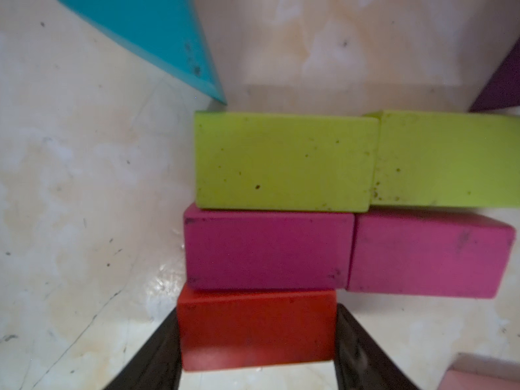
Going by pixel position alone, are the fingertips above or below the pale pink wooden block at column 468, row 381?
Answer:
above
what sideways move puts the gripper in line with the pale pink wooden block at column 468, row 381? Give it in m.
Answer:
right 0.103 m
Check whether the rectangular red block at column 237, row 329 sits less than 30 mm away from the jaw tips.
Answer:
yes
